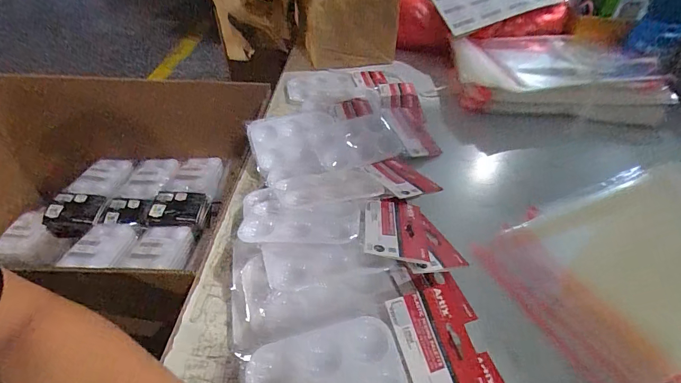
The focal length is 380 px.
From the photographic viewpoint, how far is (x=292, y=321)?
338 mm

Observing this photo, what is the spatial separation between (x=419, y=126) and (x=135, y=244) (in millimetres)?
532

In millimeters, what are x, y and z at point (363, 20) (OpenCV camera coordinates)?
(43, -327, 722)

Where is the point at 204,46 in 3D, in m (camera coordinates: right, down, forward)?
(-0.374, -0.399, 1.042)

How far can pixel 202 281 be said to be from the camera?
0.414 meters

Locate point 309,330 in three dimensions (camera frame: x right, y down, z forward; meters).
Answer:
(-0.026, 0.118, 0.320)

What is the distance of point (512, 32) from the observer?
70.3cm

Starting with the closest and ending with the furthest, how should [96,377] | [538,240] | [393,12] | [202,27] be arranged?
[96,377] < [538,240] < [393,12] < [202,27]

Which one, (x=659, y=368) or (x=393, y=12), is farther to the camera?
(x=393, y=12)

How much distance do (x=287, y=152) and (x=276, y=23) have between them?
1.460 ft

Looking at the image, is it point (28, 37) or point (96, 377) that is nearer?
point (96, 377)

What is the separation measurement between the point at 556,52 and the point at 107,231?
89.8 centimetres

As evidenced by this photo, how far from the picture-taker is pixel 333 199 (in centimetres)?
42.8

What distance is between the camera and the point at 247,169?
1.812ft

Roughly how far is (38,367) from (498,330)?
0.383m

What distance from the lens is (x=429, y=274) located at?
362 mm

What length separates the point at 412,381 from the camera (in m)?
0.314

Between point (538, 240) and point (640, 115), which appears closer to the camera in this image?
point (538, 240)

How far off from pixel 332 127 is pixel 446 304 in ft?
1.030

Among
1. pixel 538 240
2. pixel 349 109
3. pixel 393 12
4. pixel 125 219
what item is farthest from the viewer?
pixel 125 219

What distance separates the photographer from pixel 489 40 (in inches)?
27.27

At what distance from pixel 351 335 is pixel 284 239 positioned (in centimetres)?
11.4

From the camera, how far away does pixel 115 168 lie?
0.817 metres
